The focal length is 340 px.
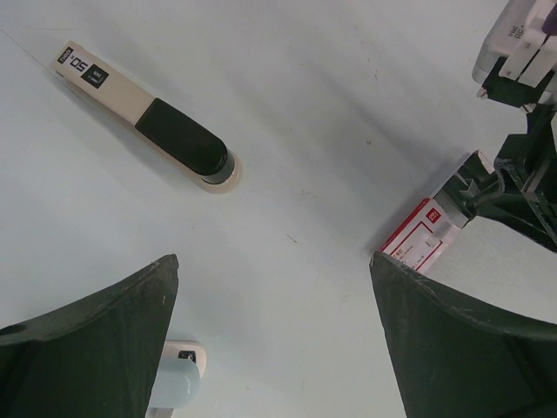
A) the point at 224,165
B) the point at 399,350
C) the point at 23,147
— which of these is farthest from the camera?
the point at 23,147

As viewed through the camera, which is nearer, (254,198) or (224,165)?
(224,165)

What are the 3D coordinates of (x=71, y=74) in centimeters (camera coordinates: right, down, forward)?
(-14.5, -9.5, 23.2)

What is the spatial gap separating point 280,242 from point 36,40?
251mm

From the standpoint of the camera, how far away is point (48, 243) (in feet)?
0.87

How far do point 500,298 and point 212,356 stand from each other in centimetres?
25.7

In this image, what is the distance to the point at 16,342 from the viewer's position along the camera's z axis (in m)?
0.06

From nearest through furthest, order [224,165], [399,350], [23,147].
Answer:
1. [399,350]
2. [224,165]
3. [23,147]

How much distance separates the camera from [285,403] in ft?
0.92

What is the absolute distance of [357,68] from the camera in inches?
11.47

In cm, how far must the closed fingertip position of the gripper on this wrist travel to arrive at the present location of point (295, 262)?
13.6

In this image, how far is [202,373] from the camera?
0.887 ft

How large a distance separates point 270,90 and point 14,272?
0.25 m

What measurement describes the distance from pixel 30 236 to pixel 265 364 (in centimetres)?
21.2

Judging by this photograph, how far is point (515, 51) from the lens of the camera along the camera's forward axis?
14.2 centimetres

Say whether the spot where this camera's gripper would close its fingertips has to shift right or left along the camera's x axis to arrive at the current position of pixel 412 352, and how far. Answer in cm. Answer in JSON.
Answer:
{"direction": "right", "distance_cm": 4.2}

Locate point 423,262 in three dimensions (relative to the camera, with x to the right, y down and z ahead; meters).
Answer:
(0.118, 0.042, 0.282)

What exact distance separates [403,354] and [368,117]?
0.22m

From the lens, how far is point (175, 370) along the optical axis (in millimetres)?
228

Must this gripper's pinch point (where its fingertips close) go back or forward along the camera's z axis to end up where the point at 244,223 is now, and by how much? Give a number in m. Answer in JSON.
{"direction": "forward", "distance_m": 0.130}

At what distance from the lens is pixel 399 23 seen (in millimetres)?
296

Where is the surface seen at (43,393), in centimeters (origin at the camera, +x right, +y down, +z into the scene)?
(-4.4, 3.3, 6.2)

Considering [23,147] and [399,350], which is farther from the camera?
[23,147]

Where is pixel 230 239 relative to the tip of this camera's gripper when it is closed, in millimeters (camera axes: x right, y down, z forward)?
(-40, 5, 129)

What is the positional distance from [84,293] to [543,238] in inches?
13.58

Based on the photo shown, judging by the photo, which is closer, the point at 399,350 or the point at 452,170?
the point at 399,350

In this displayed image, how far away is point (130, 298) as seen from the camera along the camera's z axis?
95 millimetres
